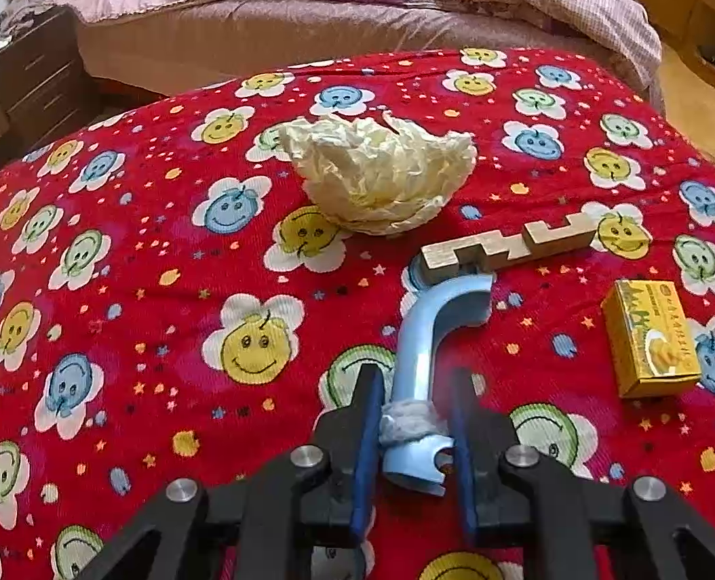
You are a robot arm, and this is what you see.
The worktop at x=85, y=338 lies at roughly 0.150 metres from the camera.
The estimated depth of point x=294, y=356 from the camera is 0.139 metres.
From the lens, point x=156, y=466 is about 0.118 metres away.
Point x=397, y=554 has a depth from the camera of 0.100 metres.
